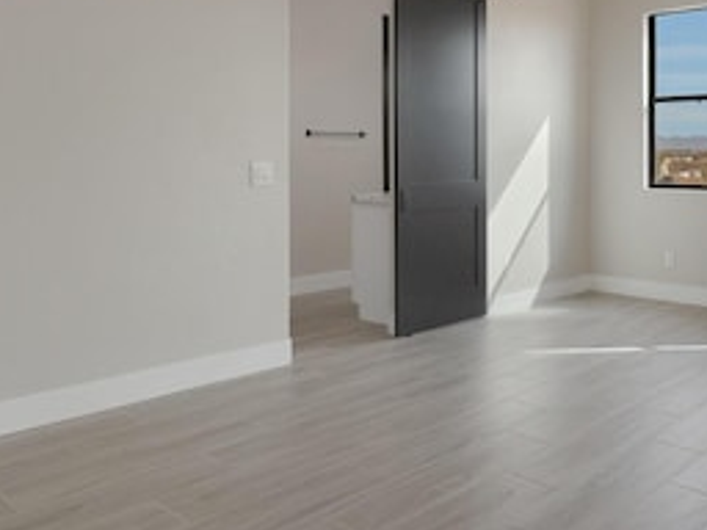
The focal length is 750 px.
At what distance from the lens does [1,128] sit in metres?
3.41

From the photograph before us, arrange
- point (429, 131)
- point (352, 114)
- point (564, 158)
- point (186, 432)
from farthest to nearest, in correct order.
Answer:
point (352, 114) > point (564, 158) > point (429, 131) > point (186, 432)

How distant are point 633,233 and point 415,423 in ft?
11.5

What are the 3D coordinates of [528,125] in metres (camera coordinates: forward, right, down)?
(5.80, 1.43, -1.14)

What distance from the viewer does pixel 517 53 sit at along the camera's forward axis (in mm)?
5627

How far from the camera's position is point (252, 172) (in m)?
4.26

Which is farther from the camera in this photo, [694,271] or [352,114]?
[352,114]

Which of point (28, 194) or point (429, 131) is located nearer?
point (28, 194)

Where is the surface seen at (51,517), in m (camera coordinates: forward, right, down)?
(2.82, -0.98, 0.81)

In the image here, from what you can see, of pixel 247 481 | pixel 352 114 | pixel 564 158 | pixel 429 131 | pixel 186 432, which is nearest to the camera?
pixel 247 481

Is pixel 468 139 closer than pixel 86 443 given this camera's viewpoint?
No

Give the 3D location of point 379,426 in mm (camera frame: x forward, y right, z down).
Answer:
(3509, 147, 699)

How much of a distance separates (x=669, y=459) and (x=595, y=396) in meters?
0.81

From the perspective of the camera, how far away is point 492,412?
3.61 m

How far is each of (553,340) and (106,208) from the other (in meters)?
2.85

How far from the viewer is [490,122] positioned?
5503 mm

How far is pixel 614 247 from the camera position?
6.32 meters

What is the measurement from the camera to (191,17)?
3890mm

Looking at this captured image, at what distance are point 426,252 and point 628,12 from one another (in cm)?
282

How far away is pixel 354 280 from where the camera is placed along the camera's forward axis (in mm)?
5667

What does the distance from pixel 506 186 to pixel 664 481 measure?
3.26 m

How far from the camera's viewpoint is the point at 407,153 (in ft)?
16.3

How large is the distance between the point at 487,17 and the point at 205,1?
2331 millimetres
